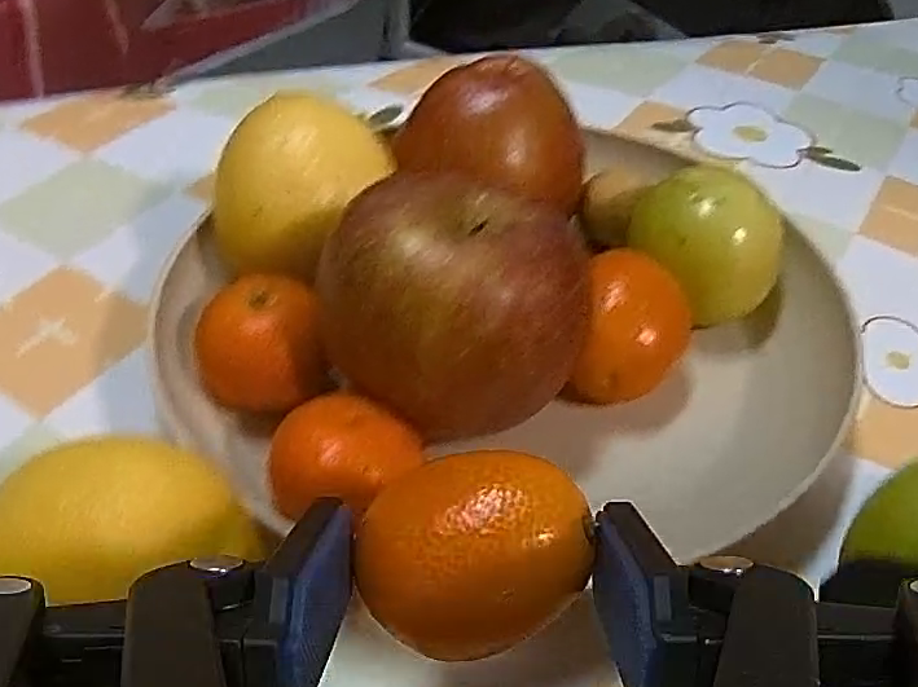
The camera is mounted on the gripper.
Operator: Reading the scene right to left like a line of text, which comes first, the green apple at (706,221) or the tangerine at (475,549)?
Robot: The green apple.
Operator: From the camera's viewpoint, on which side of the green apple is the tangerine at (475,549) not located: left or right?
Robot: Right.
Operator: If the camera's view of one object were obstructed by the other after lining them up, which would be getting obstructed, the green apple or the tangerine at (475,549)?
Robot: The green apple.
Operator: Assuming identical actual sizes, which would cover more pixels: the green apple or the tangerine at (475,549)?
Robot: The tangerine.
